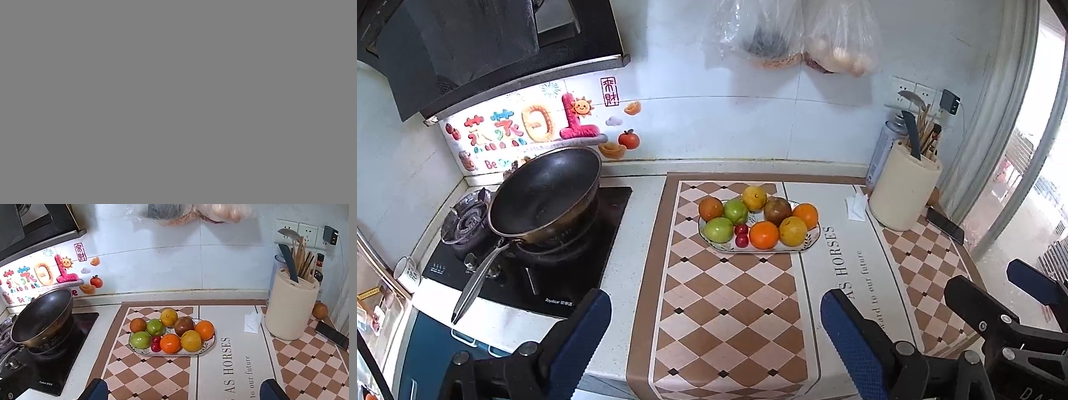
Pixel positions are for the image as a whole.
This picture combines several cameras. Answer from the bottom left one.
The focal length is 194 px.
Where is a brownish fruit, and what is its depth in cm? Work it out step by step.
Location: (183, 326)
Edges: (174, 329), (192, 320)
Span in the image = sqrt((192 - 174)**2 + (329 - 320)**2) = 20 px
True span ~ 6.4 cm
Depth = focal length * true span / span in the image = 194 * 6.4 / 20 = 62.1 cm
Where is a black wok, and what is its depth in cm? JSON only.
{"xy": [42, 318], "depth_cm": 66.2}
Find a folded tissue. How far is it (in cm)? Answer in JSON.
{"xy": [252, 322], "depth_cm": 63.7}
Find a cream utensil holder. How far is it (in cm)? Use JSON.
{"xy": [291, 309], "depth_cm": 51.0}
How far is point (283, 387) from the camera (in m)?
0.47
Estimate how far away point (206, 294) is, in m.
0.76
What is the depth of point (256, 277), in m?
0.70
